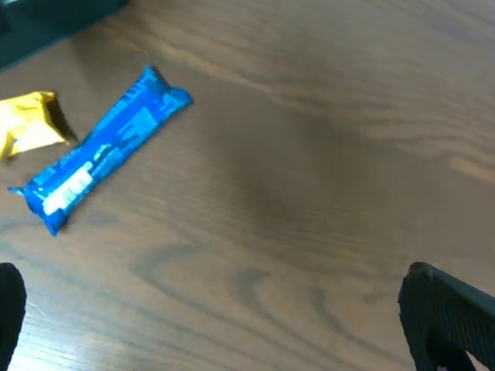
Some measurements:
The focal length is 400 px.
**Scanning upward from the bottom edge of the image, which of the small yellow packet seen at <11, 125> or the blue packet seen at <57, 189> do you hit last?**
The small yellow packet

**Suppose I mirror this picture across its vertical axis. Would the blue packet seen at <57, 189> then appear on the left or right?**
Right

